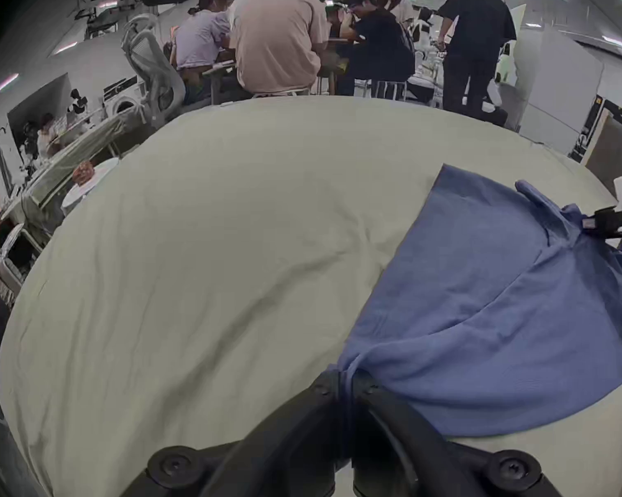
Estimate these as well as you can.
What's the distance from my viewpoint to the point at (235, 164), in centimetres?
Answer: 40.0cm
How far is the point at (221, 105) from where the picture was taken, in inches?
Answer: 32.6in
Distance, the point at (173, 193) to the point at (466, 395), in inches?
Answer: 18.2in
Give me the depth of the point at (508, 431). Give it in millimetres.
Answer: 93mm
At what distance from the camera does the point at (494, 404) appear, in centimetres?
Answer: 10.4cm
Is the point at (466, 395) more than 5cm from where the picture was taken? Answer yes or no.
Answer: yes
